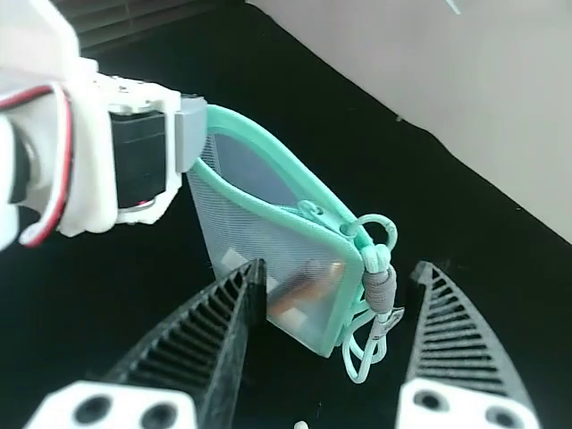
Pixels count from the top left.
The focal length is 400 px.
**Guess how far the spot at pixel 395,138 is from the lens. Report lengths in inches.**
20.4 in.

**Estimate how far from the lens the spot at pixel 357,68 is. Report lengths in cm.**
50.4 cm.

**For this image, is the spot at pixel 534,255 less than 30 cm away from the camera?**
No.

